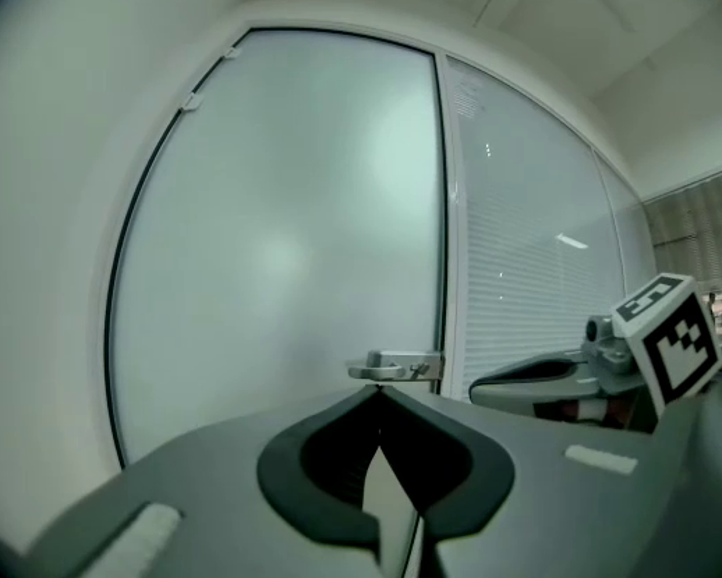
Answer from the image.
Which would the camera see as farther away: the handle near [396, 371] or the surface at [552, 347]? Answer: the surface at [552, 347]
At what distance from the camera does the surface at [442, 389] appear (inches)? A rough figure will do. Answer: 17 inches
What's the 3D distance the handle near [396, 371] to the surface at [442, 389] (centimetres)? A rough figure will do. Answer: 13 centimetres
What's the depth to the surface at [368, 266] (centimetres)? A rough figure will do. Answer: 46 centimetres
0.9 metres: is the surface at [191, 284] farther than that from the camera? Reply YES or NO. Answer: NO
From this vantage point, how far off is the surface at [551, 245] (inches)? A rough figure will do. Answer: 23 inches
